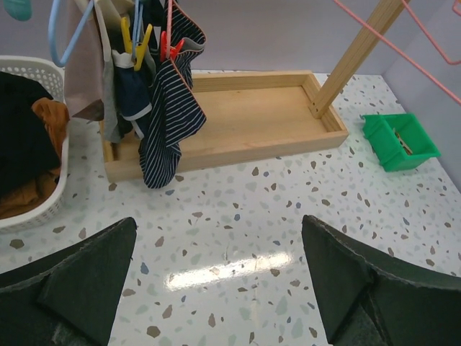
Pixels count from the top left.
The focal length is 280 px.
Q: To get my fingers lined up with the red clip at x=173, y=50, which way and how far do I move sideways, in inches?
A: Left 2.5 inches.
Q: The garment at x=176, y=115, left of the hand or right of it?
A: Left.
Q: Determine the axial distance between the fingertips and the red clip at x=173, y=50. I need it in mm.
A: 255 millimetres.
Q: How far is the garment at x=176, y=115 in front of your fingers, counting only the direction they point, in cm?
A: 22.8 centimetres.
